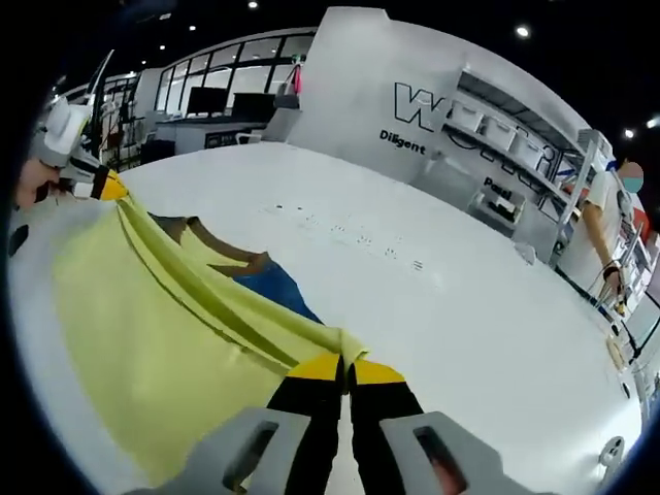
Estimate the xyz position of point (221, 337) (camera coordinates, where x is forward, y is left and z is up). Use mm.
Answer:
(127, 84, -55)

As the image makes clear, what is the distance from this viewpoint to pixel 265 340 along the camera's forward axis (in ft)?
0.421

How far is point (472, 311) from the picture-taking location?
0.797 feet

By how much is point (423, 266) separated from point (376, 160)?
7.581ft

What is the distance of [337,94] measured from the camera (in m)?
1.988

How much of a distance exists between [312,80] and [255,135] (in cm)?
100.9

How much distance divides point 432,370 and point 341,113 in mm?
2634

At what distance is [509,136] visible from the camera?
1233 mm

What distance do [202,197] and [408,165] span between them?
2356 mm

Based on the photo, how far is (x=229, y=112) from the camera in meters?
2.814

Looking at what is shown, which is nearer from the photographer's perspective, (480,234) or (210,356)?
(210,356)

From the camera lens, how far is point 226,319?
13.5 centimetres

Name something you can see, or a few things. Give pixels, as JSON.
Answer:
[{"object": "person", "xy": [608, 222]}, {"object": "yellow garment", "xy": [143, 330]}]

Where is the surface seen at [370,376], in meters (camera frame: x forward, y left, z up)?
(0.085, -0.012, -0.052)

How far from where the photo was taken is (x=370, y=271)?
10.00 inches

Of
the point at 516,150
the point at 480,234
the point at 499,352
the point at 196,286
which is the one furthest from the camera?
the point at 516,150

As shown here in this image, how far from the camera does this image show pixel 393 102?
1920mm

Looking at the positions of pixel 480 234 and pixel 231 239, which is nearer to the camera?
pixel 231 239
